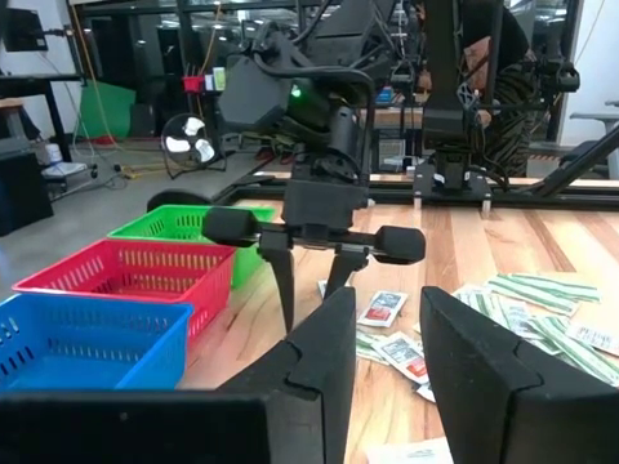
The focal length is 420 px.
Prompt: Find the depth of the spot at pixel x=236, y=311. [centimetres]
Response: about 41.4 centimetres

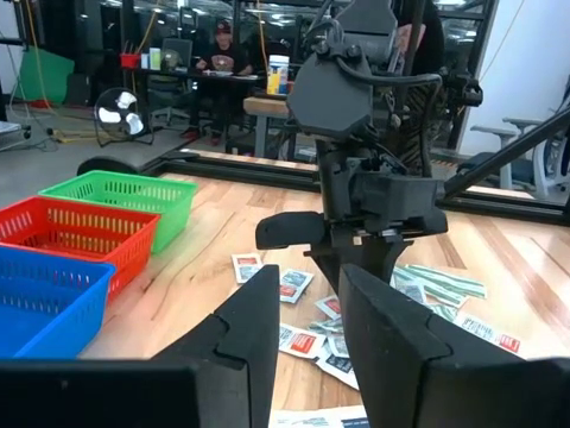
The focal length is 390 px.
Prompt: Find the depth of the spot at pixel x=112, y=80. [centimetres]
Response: about 428.8 centimetres

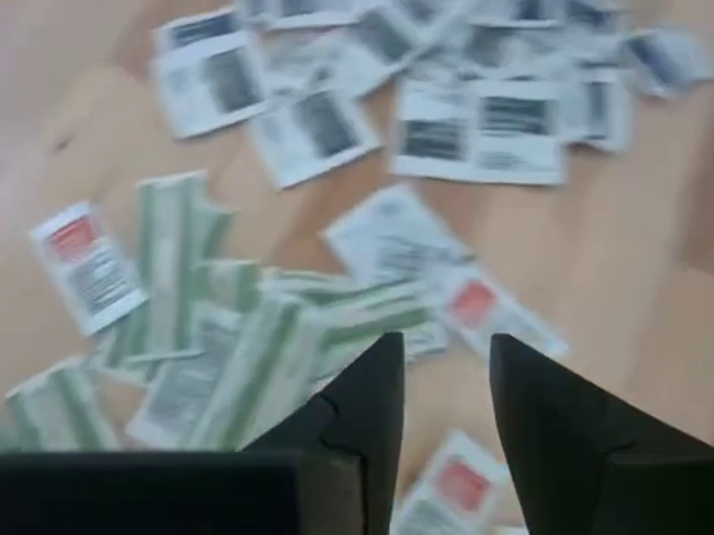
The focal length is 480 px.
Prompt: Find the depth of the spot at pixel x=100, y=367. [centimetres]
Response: about 22.3 centimetres

